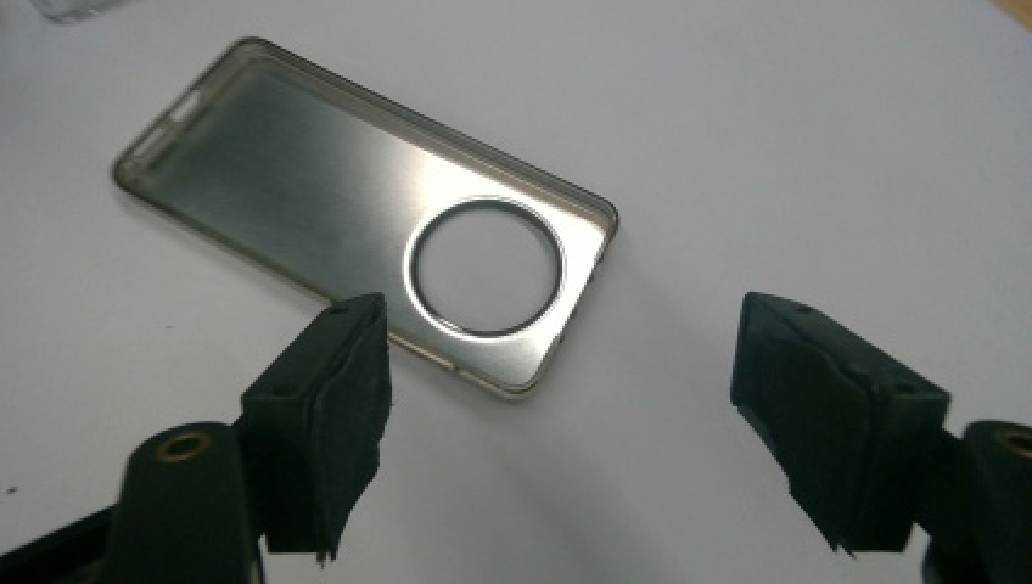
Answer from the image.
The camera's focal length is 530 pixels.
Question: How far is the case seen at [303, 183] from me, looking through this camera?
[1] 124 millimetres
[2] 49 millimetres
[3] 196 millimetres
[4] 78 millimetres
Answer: [3] 196 millimetres

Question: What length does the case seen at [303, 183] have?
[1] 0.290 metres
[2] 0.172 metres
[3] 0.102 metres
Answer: [2] 0.172 metres

